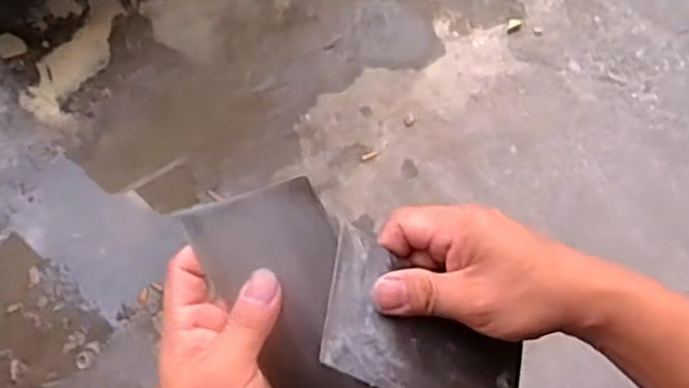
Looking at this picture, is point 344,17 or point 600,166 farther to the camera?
point 344,17

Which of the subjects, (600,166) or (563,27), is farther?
(563,27)

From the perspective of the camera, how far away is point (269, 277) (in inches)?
14.96

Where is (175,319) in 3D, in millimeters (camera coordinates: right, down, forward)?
(-89, 67, 373)

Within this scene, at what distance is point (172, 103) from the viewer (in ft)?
5.997

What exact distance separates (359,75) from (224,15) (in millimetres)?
395

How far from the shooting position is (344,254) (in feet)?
1.228

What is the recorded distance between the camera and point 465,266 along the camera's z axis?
378 mm

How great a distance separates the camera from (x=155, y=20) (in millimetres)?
1894

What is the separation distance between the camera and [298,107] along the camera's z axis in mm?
1829

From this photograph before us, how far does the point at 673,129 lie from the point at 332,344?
5.137ft

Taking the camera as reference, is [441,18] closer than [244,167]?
No

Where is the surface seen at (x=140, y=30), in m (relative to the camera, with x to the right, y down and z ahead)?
(-0.538, -0.432, 1.890)

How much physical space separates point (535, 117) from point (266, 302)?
4.894 feet

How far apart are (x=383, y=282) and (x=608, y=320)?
0.119 meters

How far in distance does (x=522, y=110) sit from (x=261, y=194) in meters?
1.495

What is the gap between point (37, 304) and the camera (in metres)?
1.625

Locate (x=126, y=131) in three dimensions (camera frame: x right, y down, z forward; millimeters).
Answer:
(-557, -160, 1817)

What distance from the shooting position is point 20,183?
1731mm

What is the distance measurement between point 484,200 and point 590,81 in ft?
1.452

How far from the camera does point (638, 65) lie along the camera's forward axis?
1807 millimetres
